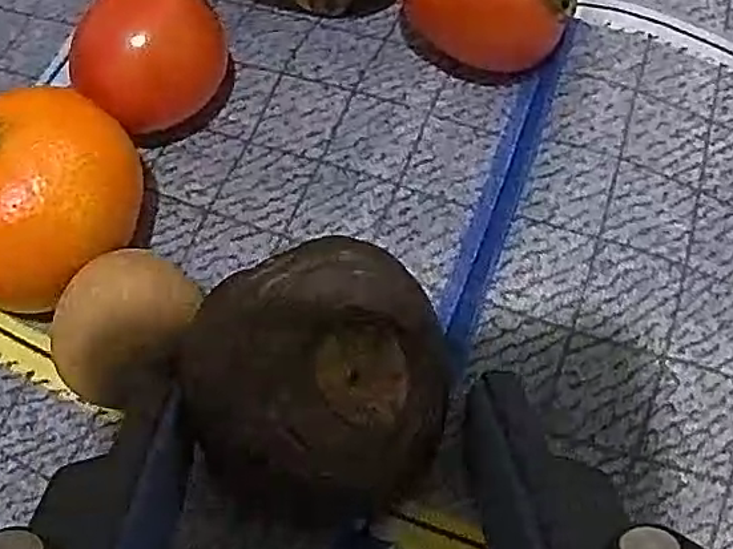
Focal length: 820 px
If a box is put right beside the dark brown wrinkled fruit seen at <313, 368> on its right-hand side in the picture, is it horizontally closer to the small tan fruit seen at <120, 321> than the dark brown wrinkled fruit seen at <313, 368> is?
No.
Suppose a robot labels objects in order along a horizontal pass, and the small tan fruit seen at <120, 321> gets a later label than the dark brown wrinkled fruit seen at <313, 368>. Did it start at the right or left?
Right.
